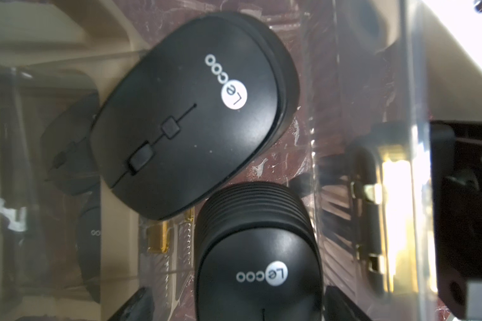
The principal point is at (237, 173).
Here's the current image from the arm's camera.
Query: The camera defines the axes x right, y down, z forward. What's the position of the black mouse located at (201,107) relative to it in millimeters?
Result: (-14, -25, 83)
Query: Locate the white logo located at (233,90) relative to the gripper fingertips. Express the answer as x, y, z in millimeters on the camera axes x right, y down, z forward.
Result: (-2, -81, -14)
